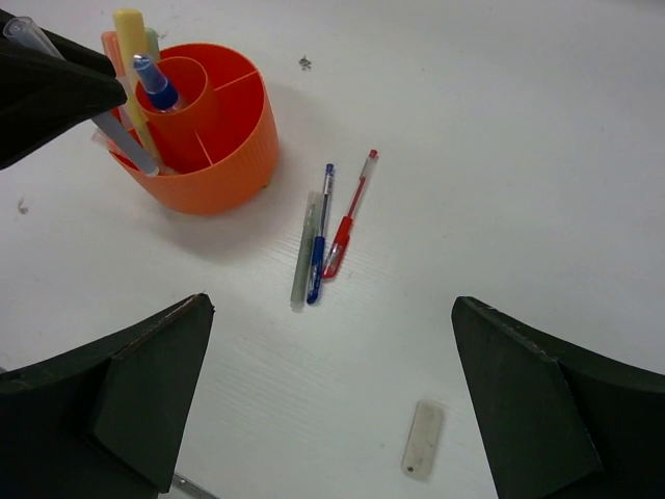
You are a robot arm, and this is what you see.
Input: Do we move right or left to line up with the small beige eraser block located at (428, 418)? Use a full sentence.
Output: The small beige eraser block located at (428, 418) lies to the gripper's right.
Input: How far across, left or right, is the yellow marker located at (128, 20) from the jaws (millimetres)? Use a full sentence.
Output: The side-to-side move that centers the gripper on the yellow marker located at (128, 20) is 165 mm to the left.
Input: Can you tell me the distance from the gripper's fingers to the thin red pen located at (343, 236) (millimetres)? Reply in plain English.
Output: Straight-line range from the fingertips to the thin red pen located at (343, 236): 249 mm.
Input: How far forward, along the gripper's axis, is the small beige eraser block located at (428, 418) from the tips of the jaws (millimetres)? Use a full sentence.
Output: The forward offset of the small beige eraser block located at (428, 418) from the gripper's fingertips along the gripper's pointing direction is 30 mm.
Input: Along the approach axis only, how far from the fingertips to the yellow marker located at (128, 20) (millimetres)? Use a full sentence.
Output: The forward offset of the yellow marker located at (128, 20) from the gripper's fingertips along the gripper's pointing direction is 272 mm.
